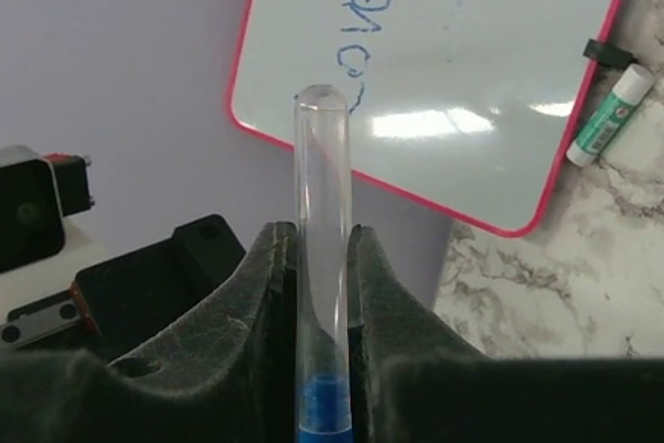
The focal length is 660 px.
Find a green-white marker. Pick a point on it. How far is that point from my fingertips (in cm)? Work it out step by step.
Where the fingertips would meet: at (327, 240), depth ≈ 14.9 cm
Green-white marker: at (611, 117), depth ≈ 45.8 cm
Forward = object depth - fingertip depth = 45.8 - 14.9 = 30.9 cm
Right of the fingertips ≈ 18.6 cm
Down from the fingertips ≈ -4.5 cm
Distance = √(forward² + right² + down²) = √(30.9² + 18.6² + (-4.5)²) = 36.3 cm
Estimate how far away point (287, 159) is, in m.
0.643
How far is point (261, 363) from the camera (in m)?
0.074
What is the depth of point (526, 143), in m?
0.503
